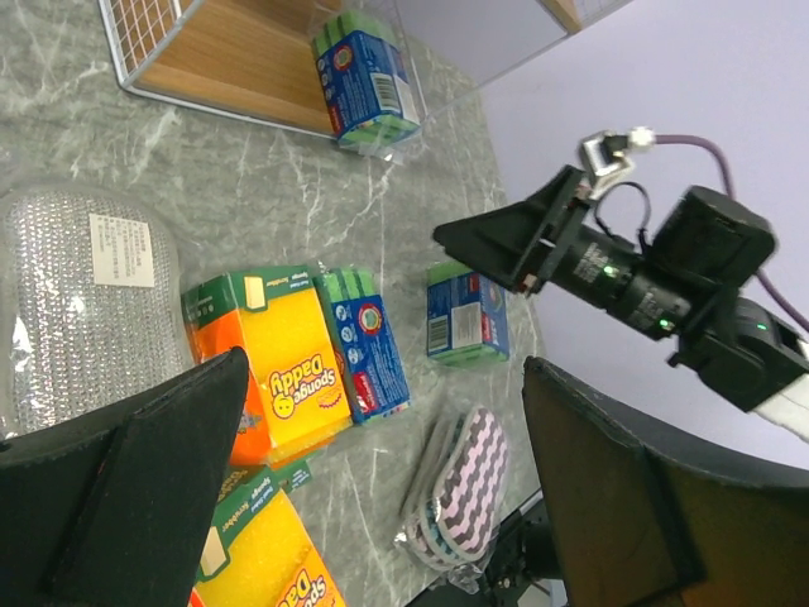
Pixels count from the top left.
direction to move the orange-yellow pack @ 262,310 to reach the blue-green sponge pack @ 468,321, left or right: right
Pushing the blue-green sponge pack @ 468,321 to the orange-yellow pack @ 262,310 moves it, in depth from the camera, closer
